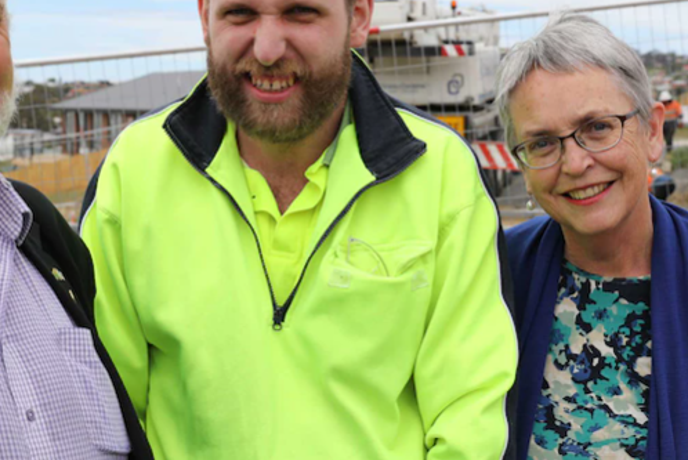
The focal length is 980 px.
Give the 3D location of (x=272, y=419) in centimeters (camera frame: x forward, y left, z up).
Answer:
(232, 17, -45)

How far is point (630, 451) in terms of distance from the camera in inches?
99.4

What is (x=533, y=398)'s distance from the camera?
102 inches

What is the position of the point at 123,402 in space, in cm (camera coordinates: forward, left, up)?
(232, 52, -41)

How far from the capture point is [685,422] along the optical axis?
97.8 inches

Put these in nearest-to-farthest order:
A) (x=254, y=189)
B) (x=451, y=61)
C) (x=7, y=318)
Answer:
1. (x=7, y=318)
2. (x=254, y=189)
3. (x=451, y=61)

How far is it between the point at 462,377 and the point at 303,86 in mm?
813

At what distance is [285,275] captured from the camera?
2422mm

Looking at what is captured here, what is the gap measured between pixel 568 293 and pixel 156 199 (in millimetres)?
1142

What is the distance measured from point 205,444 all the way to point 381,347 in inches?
19.6

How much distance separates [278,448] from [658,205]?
1.25 metres

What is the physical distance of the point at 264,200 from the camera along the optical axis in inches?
98.6

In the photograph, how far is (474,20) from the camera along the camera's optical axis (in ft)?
20.8

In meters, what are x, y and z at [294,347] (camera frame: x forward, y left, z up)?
(2.34, 0.12, -0.28)

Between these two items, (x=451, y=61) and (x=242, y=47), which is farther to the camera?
(x=451, y=61)

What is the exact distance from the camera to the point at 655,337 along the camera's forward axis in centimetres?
253

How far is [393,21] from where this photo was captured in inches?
450

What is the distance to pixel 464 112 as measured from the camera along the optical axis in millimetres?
8830

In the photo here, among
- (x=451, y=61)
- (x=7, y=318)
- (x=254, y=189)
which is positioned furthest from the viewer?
(x=451, y=61)

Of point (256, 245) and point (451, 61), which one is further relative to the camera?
point (451, 61)

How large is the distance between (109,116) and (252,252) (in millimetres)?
4001

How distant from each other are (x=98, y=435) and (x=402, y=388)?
0.72 meters
